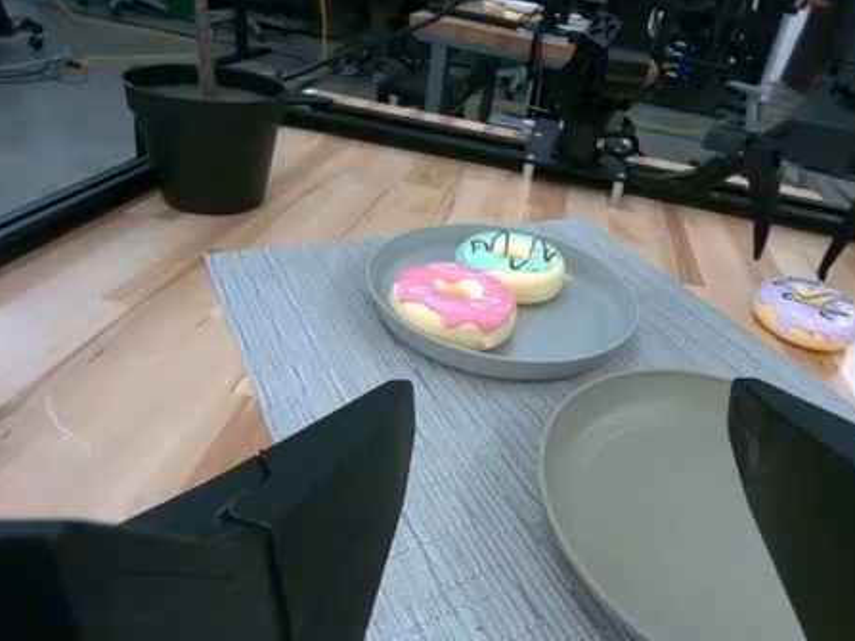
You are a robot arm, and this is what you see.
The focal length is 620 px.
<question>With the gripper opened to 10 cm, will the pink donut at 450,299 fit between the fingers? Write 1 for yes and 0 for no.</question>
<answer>1</answer>
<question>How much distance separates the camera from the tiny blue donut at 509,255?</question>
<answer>45.8 cm</answer>
